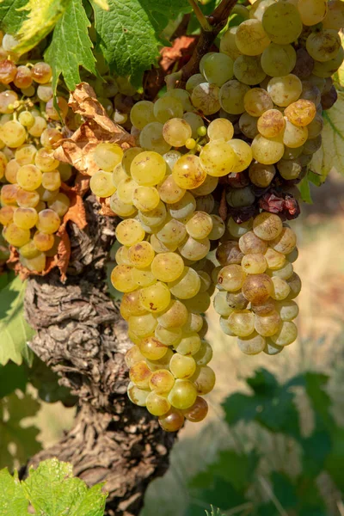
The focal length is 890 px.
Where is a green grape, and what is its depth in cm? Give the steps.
Pixel: (218, 158)
Endpoints: (203, 148), (233, 168)
Size in the image = √((233 - 203)² + (168 - 148)²) = 36 px
True size ≈ 1.6 cm
Depth = focal length × true size / size in the image = 890 × 1.6 / 36 = 39.6 cm
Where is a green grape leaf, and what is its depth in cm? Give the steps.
Pixel: (62, 491)
Endpoints: (27, 478), (104, 507)
Size in the image = √((104 - 27)² + (507 - 478)²) = 82 px
True size ≈ 4.0 cm
Depth = focal length × true size / size in the image = 890 × 4.0 / 82 = 43.4 cm
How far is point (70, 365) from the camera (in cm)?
56.3
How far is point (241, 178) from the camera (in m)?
0.40
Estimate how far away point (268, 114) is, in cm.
38.4
